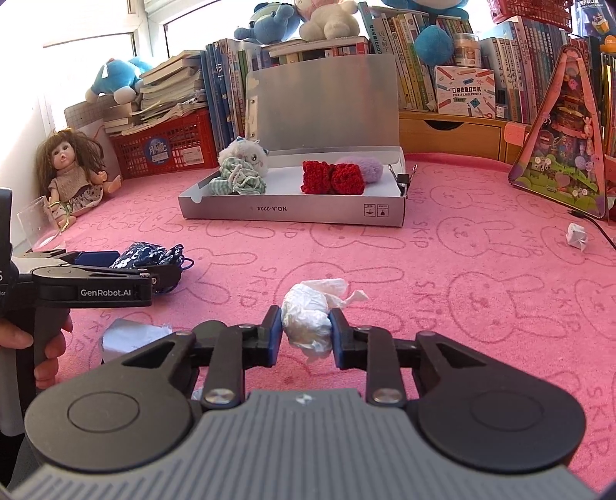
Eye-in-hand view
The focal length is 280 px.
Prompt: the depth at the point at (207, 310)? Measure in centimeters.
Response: 22.3

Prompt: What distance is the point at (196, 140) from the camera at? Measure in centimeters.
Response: 61.1

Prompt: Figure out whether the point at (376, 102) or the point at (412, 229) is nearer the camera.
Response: point at (412, 229)

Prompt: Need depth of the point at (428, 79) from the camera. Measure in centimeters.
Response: 47.0

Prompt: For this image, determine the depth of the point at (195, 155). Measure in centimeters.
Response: 63.2

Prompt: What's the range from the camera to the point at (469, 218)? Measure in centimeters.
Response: 29.9

